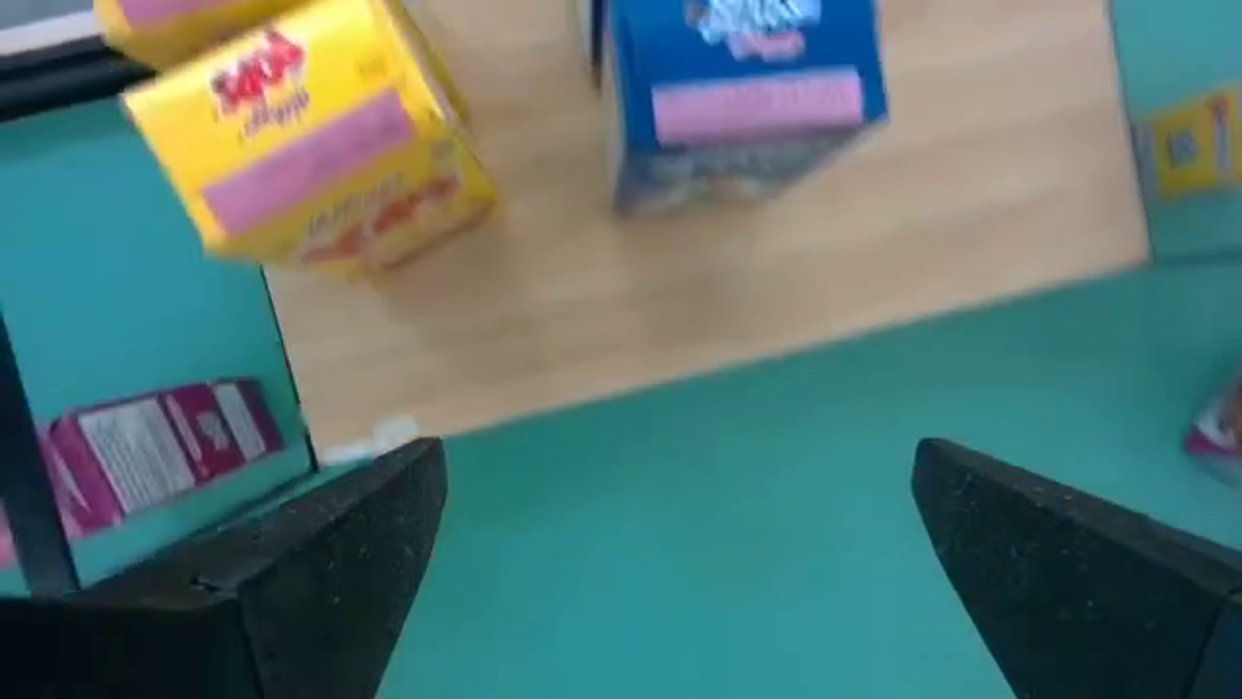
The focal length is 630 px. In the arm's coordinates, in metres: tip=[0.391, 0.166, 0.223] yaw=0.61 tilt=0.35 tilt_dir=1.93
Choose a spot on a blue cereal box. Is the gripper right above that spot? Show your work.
Blue cereal box: pixel (744, 78)
Spot straight below the gripper: (615, 391)
Offset right in the picture: about 0.025 m
Offset up in the picture: about 0.088 m
Picture right, in the arm's axes = (cos(yaw), sin(yaw)) = (cos(0.61), sin(0.61)) = (0.820, 0.573)
Picture up, in the arm's axes = (-sin(yaw), cos(yaw)) = (-0.573, 0.820)
Move = offset right * picture right + offset up * picture up = 0.025 * (0.820, 0.573) + 0.088 * (-0.573, 0.820) = (-0.030, 0.086) m
New position = tip + move = (0.391, 0.166) + (-0.030, 0.086) = (0.361, 0.252) m
Distance to move = sqrt((-0.030)^2 + 0.086^2) = 0.091 m
Lined up (within 0.02 m)? 0.091 >= 0.02, so no
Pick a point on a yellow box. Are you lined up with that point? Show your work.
Yellow box: pixel (303, 133)
Spot straight below the gripper: (615, 391)
Offset right in the picture: about -0.084 m
Offset up in the picture: about 0.073 m
Picture right, in the arm's axes = (cos(yaw), sin(yaw)) = (cos(0.61), sin(0.61)) = (0.820, 0.573)
Picture up, in the arm's axes = (-sin(yaw), cos(yaw)) = (-0.573, 0.820)
Move = offset right * picture right + offset up * picture up = -0.084 * (0.820, 0.573) + 0.073 * (-0.573, 0.820) = (-0.111, 0.012) m
New position = tip + move = (0.391, 0.166) + (-0.111, 0.012) = (0.280, 0.178) m
Distance to move = sqrt((-0.111)^2 + 0.012^2) = 0.112 m
Lined up (within 0.02 m)? 0.112 >= 0.02, so no
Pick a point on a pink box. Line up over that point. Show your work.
Pink box: pixel (136, 449)
Spot straight below the gripper: (615, 391)
Offset right in the picture: about -0.175 m
Offset up in the picture: about -0.015 m
Picture right, in the arm's axes = (cos(yaw), sin(yaw)) = (cos(0.61), sin(0.61)) = (0.820, 0.573)
Picture up, in the arm's axes = (-sin(yaw), cos(yaw)) = (-0.573, 0.820)
Move = offset right * picture right + offset up * picture up = -0.175 * (0.820, 0.573) + (-0.015) * (-0.573, 0.820) = (-0.135, -0.113) m
New position = tip + move = (0.391, 0.166) + (-0.135, -0.113) = (0.256, 0.053) m
Distance to move = sqrt((-0.135)^2 + (-0.113)^2) = 0.176 m
Already lined up (within 0.02 m)? 0.176 >= 0.02, so no
